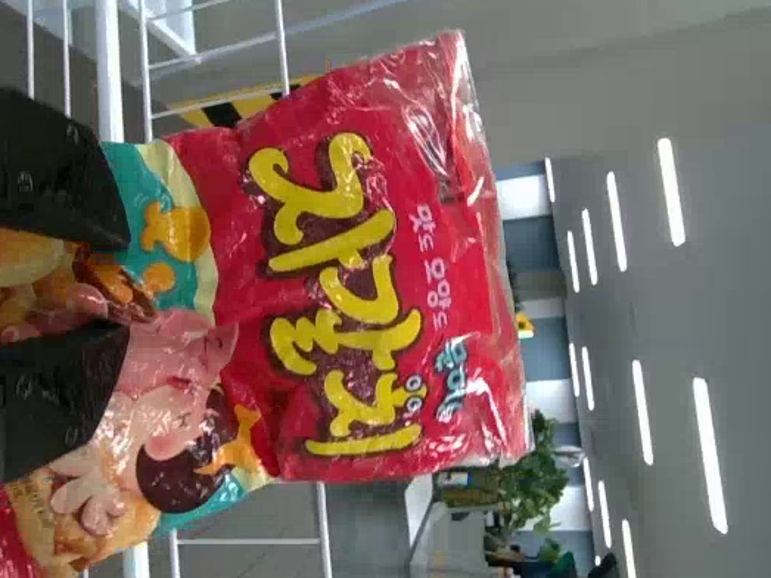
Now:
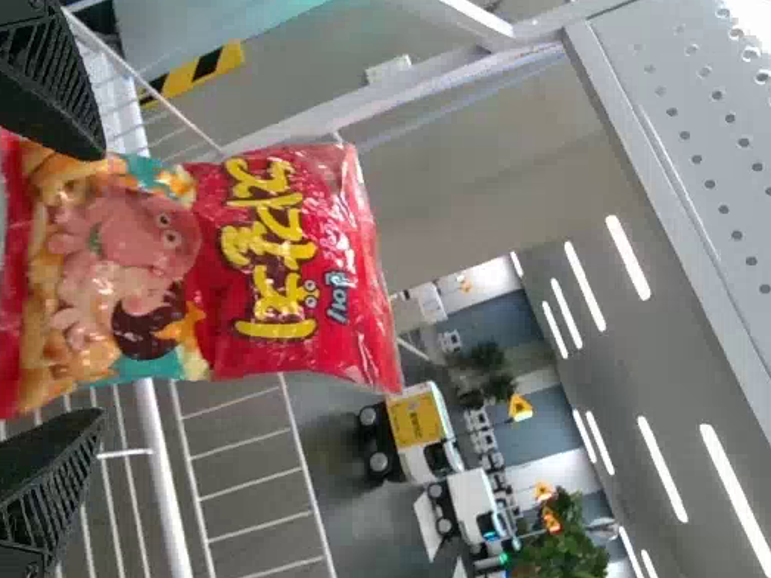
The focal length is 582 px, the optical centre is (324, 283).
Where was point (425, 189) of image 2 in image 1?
[488, 54]
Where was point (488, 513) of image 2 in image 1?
hidden
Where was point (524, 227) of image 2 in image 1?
[582, 128]
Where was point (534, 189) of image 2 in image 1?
[608, 81]
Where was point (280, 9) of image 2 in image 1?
out of view
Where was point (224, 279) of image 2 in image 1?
moved
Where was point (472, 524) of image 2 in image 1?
hidden
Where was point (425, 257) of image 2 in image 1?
hidden
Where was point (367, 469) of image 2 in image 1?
hidden
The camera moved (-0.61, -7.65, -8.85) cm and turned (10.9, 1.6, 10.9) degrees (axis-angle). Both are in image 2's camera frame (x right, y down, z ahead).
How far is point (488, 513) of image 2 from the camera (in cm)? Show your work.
Same point in image 1: hidden, so can't triangulate
Depth ≈ 616.0 cm
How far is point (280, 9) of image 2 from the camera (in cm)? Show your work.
Same point in image 1: out of view, so can't triangulate
Depth ≈ 169.9 cm
